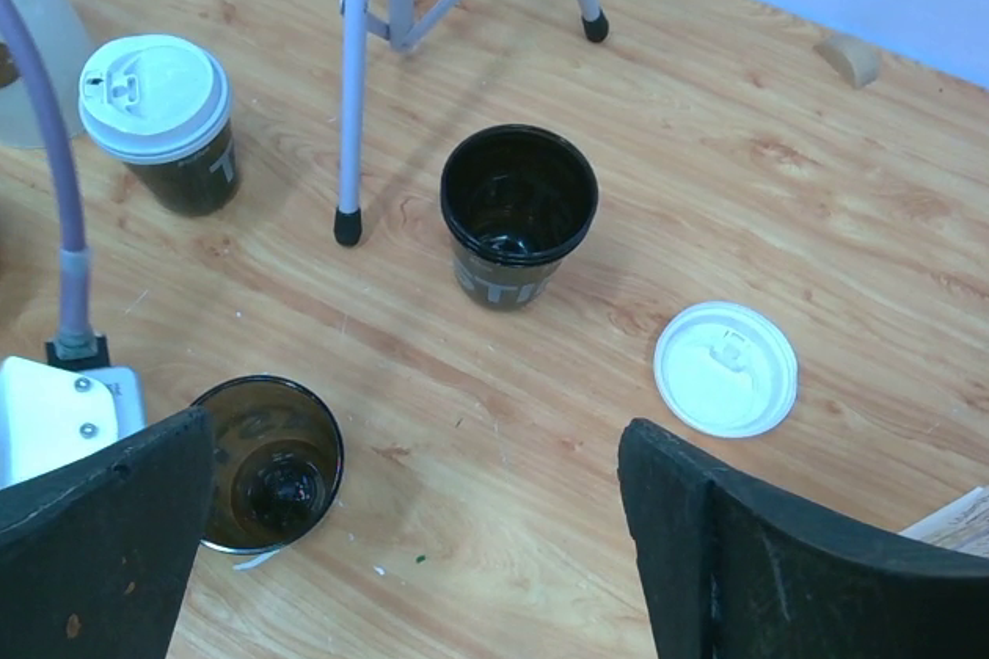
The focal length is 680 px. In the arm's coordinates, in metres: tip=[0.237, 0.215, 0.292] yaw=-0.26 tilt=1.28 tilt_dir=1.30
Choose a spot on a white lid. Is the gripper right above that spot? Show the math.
White lid: at (724, 361)
Where the gripper would land: (420, 554)
Error right in the picture ≈ 0.202 m
Error up in the picture ≈ 0.124 m
Picture right, in the arm's axes = (cos(yaw), sin(yaw)) = (cos(-0.26), sin(-0.26)) = (0.966, -0.257)
Picture up, in the arm's axes = (-sin(yaw), cos(yaw)) = (0.257, 0.966)
Move = error right · picture right + error up · picture up = 0.202 · (0.966, -0.257) + 0.124 · (0.257, 0.966) = (0.227, 0.068) m
Goal = tip + move = (0.237, 0.215) + (0.227, 0.068) = (0.464, 0.283) m
Distance to move = √(0.227² + 0.068²) = 0.237 m
Lined up (within 0.02 m)? 0.237 ≥ 0.02, so no
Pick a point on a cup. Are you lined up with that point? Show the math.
Cup: at (156, 88)
Where the gripper would land: (420, 554)
Error right in the picture ≈ -0.162 m
Error up in the picture ≈ 0.257 m
Picture right, in the arm's axes = (cos(yaw), sin(yaw)) = (cos(-0.26), sin(-0.26)) = (0.966, -0.257)
Picture up, in the arm's axes = (-sin(yaw), cos(yaw)) = (0.257, 0.966)
Move = error right · picture right + error up · picture up = -0.162 · (0.966, -0.257) + 0.257 · (0.257, 0.966) = (-0.090, 0.290) m
Goal = tip + move = (0.237, 0.215) + (-0.090, 0.290) = (0.147, 0.505) m
Distance to move = √((-0.090)² + 0.290²) = 0.304 m
Lined up (within 0.02 m)? 0.304 ≥ 0.02, so no
